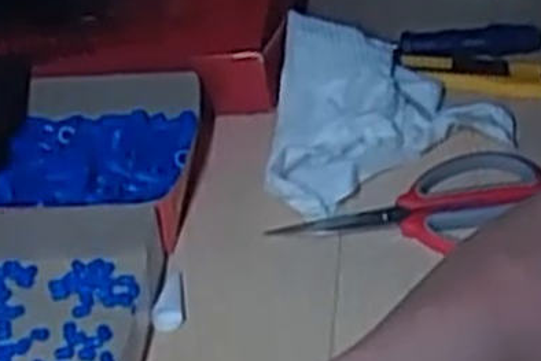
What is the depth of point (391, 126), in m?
0.599
